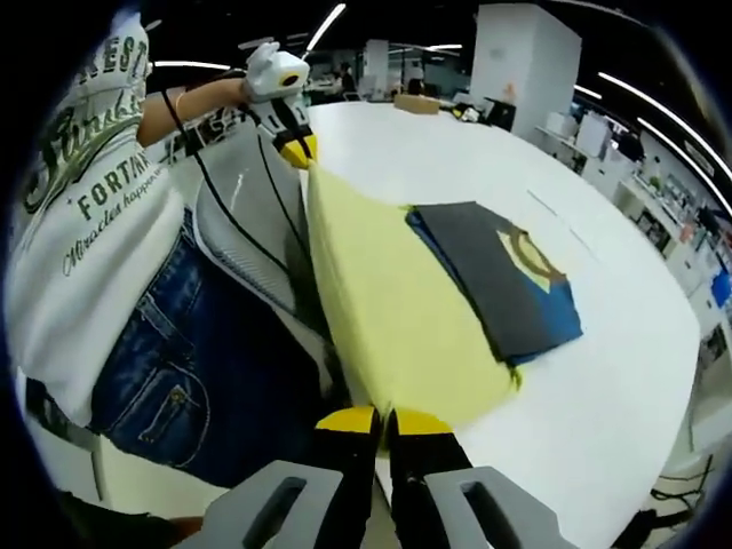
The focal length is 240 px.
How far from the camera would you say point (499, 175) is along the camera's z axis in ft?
1.865

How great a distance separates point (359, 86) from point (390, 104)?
363.1cm

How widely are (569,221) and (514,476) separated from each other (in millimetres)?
584

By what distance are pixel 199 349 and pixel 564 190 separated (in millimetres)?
955

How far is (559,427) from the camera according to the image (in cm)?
18.0

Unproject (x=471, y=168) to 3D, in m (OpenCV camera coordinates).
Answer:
(0.262, -0.346, 0.577)

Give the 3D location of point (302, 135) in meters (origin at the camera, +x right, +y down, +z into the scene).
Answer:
(-0.107, -0.224, 0.282)

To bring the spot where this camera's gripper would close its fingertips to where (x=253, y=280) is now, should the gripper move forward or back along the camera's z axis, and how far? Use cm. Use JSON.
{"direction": "forward", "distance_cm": 7.4}

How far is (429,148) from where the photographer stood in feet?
2.184

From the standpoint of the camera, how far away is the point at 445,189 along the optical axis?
0.487 meters

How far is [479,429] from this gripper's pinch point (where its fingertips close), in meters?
0.138

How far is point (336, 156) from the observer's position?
1.962 feet

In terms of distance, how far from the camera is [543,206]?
1.584 feet

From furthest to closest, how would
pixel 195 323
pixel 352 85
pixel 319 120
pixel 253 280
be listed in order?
pixel 352 85 → pixel 319 120 → pixel 253 280 → pixel 195 323

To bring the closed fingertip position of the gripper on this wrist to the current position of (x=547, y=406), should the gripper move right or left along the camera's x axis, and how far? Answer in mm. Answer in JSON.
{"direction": "right", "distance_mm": 176}

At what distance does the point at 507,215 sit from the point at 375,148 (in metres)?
0.444

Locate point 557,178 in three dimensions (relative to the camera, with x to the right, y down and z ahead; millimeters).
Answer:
(661, -419, 638)

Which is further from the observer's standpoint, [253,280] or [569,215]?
[569,215]

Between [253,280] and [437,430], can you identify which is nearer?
[437,430]

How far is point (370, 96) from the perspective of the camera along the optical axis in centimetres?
366.2

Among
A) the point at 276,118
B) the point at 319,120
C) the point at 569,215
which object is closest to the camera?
the point at 276,118

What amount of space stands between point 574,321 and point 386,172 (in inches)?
19.48

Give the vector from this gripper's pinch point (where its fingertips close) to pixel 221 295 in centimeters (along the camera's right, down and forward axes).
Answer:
(-15.1, -5.3, 5.7)

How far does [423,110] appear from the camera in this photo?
107.2 centimetres

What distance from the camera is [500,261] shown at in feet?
1.050

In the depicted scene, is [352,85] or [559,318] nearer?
[559,318]

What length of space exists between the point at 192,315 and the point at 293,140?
10.39 inches
